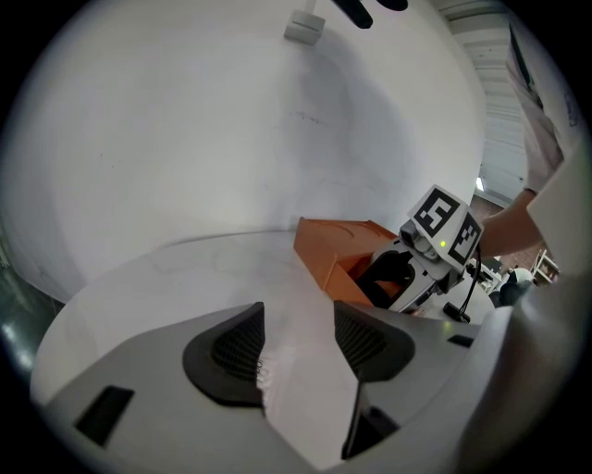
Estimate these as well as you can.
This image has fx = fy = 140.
<question>How far into the scene is the box at x=338, y=250, counting from the camera (m)? Leave out the unit.</question>
<answer>0.225</answer>
<question>What's the range from the camera to pixel x=373, y=244 (m)? Leave out the unit.</question>
<answer>0.282</answer>
<question>Estimate the distance that separates pixel x=407, y=219 and the box at x=338, y=250. [m] Leave out the unit.</question>
<answer>0.597</answer>
<question>Range to pixel x=407, y=219 (m)? Leave out the unit.</question>
<answer>0.576</answer>
<question>Give me the depth of pixel x=342, y=192. [m] Leave out the unit.</question>
<answer>0.409</answer>
